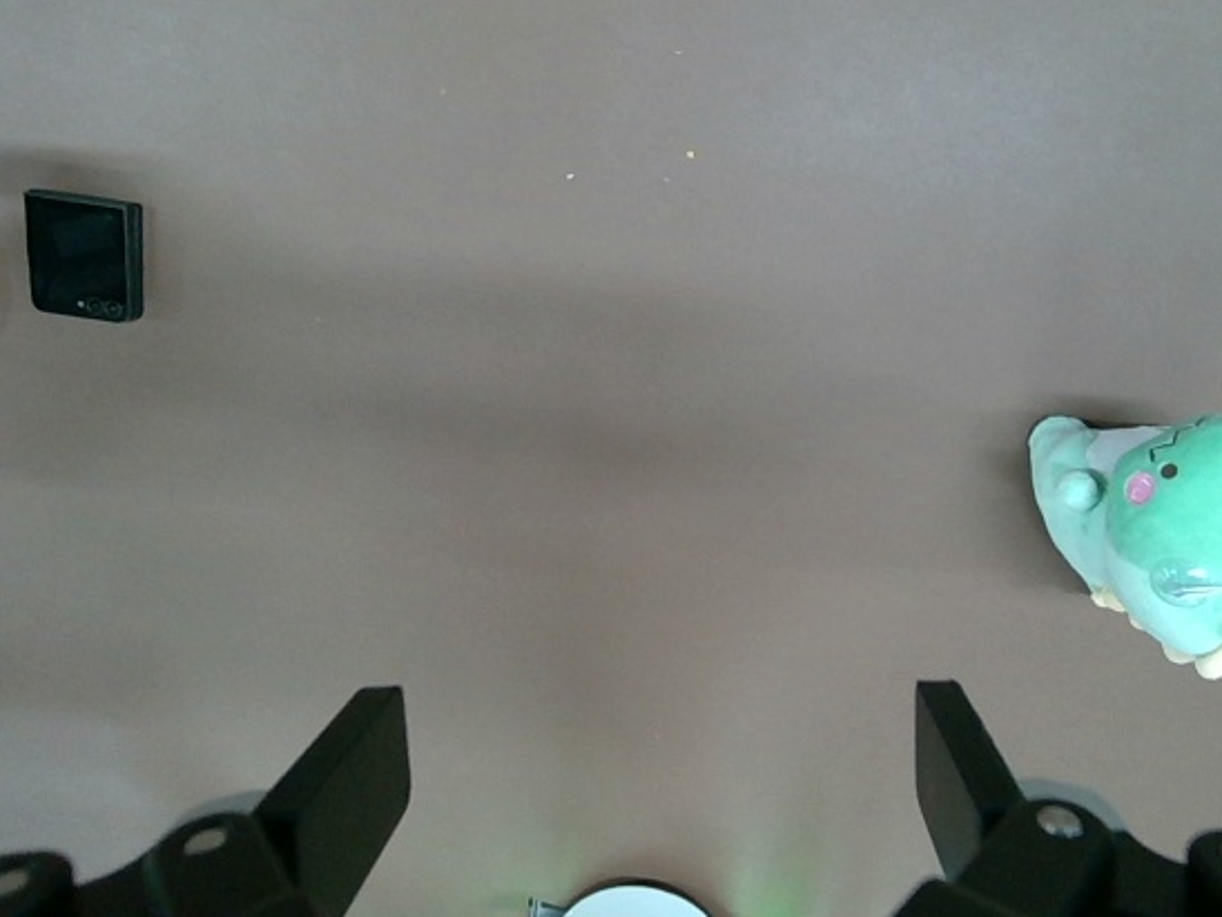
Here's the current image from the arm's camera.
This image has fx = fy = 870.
Width across the phone at (85, 255), please. (in cm) Number only.
Answer: 7.7
Tell me the distance from the camera to the phone at (85, 255). (in cm) Number only.
Answer: 58.4
